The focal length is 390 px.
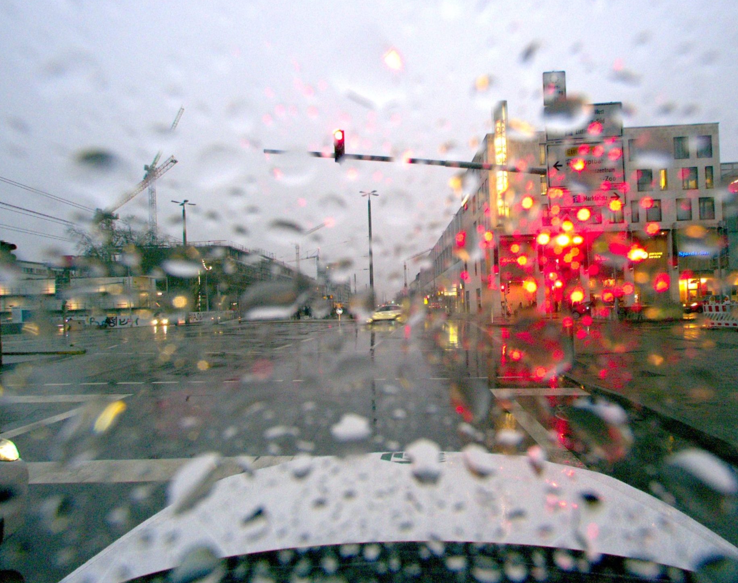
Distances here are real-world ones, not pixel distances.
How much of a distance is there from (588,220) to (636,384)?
141 feet

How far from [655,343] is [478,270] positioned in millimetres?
40991

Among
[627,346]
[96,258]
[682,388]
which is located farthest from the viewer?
[96,258]

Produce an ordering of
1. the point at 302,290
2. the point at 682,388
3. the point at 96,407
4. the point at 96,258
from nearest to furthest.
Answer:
the point at 682,388
the point at 96,407
the point at 302,290
the point at 96,258

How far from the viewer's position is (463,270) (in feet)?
182

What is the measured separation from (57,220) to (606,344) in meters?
16.7

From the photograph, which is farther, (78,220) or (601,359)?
(78,220)

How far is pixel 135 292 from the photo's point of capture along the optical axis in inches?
2769

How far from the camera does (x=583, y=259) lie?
4251 centimetres

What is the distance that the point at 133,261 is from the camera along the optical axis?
80.3m

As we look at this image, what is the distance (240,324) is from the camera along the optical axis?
43.6 m

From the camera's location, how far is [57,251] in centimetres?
1200

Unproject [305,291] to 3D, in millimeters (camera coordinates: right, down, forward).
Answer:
(-6064, 64, 39634)

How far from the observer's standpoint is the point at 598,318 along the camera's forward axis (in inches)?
983

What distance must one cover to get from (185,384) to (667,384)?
8.77 metres

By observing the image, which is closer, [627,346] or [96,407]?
[96,407]

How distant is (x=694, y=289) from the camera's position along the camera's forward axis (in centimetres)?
4369

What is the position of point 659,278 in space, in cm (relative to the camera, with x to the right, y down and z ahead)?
(3540, -159, 4428)

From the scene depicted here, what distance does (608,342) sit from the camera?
12.4 meters

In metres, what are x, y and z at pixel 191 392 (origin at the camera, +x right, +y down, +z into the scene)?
(-3.08, 1.78, 7.24)

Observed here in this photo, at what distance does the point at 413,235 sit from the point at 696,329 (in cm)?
4233

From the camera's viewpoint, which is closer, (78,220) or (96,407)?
(96,407)

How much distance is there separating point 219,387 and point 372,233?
130 feet
